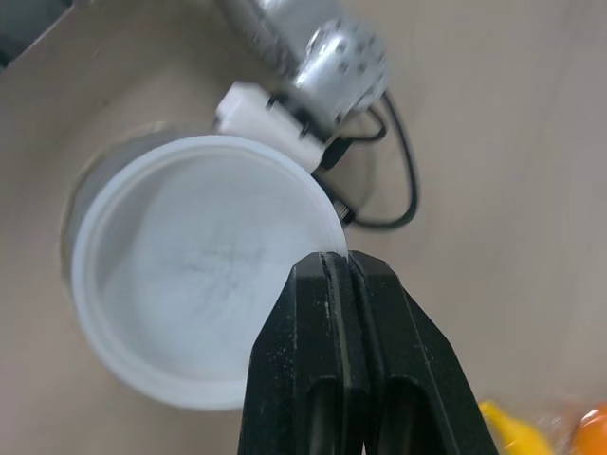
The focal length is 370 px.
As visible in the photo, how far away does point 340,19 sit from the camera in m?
0.224

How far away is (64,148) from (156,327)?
0.181 meters

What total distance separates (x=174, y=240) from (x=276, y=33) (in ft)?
0.546

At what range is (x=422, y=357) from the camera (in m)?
0.060

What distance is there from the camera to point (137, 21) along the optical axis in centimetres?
25.2

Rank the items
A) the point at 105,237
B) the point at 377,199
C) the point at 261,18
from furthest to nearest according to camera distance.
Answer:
the point at 377,199 > the point at 261,18 > the point at 105,237

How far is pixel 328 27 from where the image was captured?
0.221 m

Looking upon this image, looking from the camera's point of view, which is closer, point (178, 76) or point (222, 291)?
point (222, 291)

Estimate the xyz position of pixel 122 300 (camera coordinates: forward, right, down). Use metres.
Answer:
(0.097, -0.047, 0.018)

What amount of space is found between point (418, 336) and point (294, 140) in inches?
4.94

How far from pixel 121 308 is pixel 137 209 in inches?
1.04

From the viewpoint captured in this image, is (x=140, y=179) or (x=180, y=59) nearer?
(x=140, y=179)

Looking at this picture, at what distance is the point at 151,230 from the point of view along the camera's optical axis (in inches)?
4.05

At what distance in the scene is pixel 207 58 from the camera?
10.47 inches

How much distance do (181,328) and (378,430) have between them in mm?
63

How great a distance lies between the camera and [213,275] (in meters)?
0.110

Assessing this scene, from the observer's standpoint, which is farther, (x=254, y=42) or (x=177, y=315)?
(x=254, y=42)

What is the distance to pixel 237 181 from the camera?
10.4 centimetres

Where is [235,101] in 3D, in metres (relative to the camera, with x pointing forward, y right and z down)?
(0.157, -0.029, -0.054)

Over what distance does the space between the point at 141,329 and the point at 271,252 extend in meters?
0.041

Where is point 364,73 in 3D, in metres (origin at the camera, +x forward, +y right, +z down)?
(0.227, 0.038, -0.096)

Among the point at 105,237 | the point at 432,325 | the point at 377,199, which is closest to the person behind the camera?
the point at 432,325

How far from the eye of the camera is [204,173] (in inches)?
4.01
